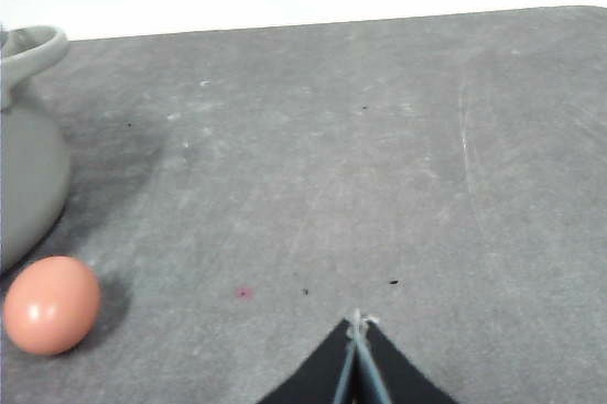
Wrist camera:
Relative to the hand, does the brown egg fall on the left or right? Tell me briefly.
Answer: My answer: left.
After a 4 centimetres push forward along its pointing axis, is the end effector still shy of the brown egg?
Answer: yes
